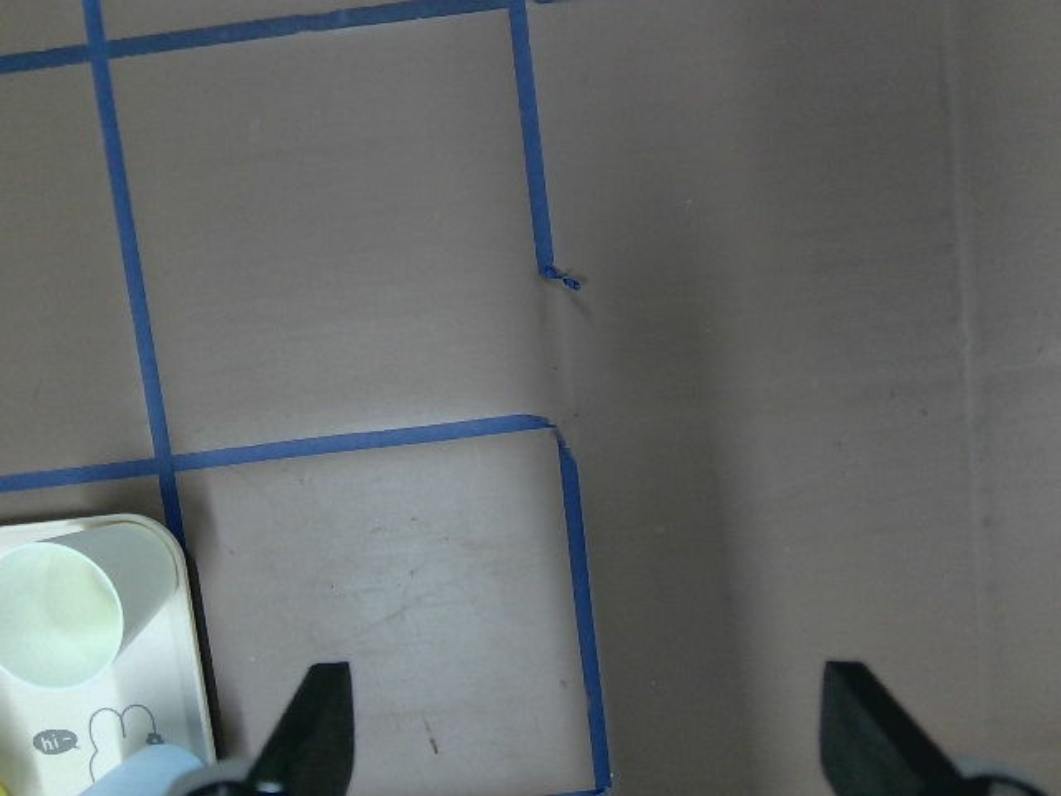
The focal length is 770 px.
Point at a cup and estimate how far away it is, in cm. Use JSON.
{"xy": [78, 592], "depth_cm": 46.5}
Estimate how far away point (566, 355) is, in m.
0.45
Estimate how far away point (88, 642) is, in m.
0.45
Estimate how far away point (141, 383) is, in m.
0.46
